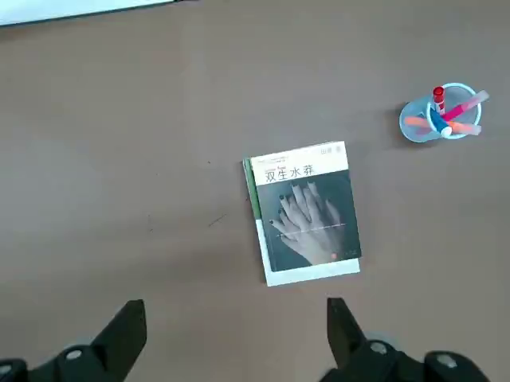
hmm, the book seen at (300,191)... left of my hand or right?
right
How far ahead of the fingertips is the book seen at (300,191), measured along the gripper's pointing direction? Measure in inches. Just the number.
15.5
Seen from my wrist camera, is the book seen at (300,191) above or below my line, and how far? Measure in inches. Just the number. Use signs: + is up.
+0.4
